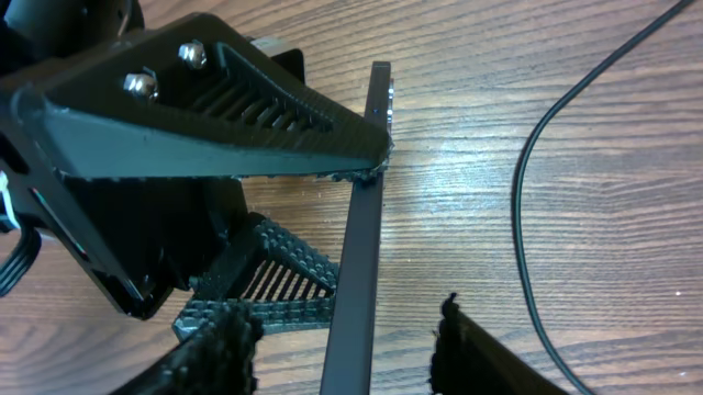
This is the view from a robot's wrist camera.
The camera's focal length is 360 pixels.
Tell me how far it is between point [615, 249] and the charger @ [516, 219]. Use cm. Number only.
6.0
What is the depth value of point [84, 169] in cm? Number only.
8.7
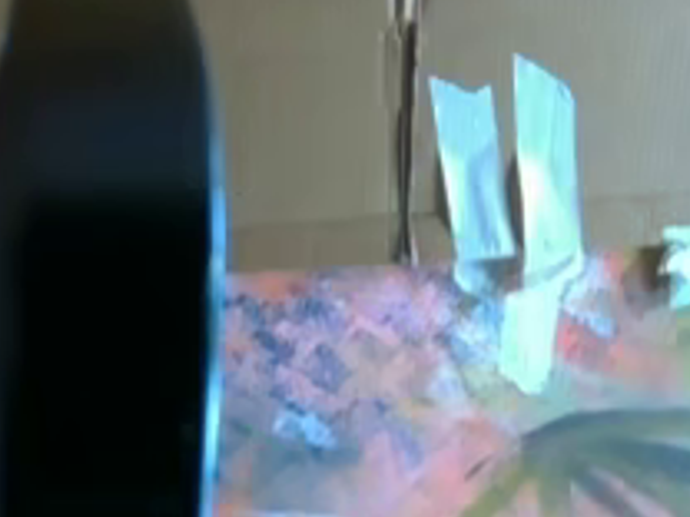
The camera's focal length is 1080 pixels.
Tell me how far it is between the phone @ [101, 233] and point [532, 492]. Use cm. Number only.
118.7
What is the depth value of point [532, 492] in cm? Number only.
119.5
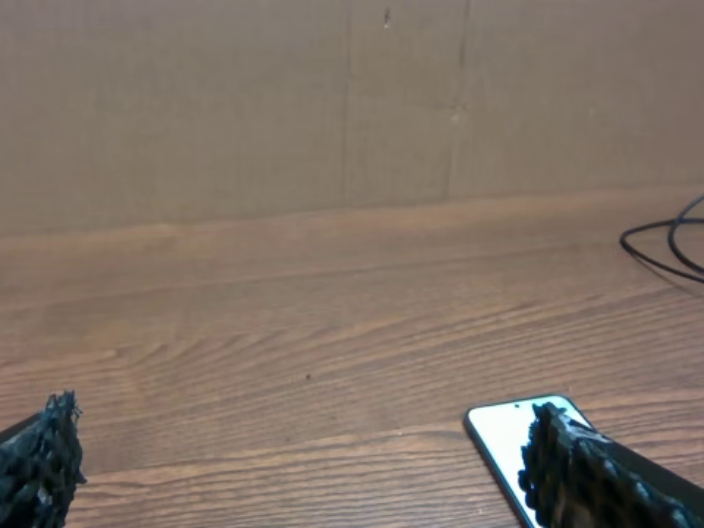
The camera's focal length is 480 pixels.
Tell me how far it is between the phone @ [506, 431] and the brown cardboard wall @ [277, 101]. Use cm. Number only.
43.8
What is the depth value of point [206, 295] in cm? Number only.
45.2
